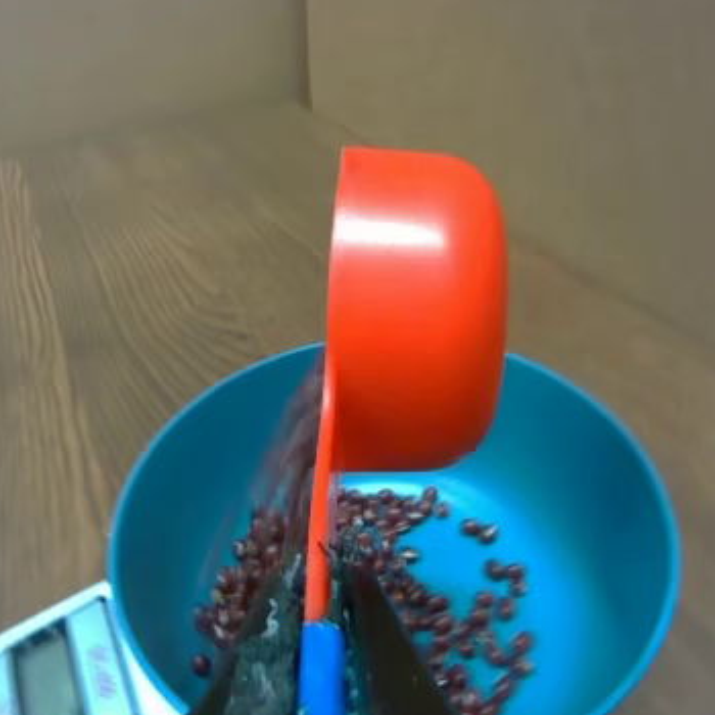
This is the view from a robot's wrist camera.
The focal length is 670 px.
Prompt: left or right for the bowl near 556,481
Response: Right.

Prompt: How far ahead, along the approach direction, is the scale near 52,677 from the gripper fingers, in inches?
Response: 4.1 in.

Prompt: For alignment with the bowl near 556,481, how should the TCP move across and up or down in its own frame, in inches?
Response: Right 3.1 in, down 2.8 in.

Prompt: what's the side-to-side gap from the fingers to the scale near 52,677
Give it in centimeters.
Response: Left 11.0 cm.

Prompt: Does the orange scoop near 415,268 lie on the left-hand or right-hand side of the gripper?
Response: Right.

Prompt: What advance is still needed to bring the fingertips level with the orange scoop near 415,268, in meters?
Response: 0.024 m.

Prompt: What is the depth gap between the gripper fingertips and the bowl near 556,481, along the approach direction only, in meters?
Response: 0.134 m.

